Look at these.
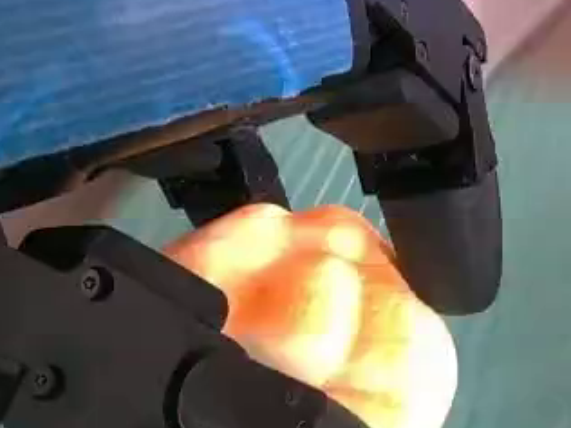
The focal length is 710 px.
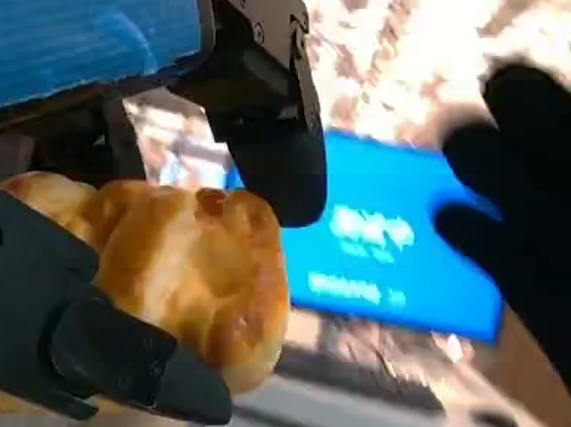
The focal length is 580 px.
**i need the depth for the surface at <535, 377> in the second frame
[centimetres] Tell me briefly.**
Estimated at 284 cm.

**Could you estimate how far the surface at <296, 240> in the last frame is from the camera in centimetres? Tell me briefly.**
The depth is 109 cm.

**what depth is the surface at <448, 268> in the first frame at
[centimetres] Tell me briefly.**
Depth: 15 cm.

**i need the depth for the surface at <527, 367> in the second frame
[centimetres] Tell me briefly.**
Around 284 cm.

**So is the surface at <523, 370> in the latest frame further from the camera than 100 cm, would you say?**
yes

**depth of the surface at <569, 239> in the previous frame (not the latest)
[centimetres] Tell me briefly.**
It's roughly 28 cm from the lens.

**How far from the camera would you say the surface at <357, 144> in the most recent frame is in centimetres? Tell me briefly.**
I'd estimate 113 cm.

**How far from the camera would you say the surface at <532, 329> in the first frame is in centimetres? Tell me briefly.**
The camera is 25 cm from the surface at <532, 329> in the first frame.

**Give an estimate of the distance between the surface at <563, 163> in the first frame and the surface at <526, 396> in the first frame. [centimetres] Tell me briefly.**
They're about 14 cm apart.

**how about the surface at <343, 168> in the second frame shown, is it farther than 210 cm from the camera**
no

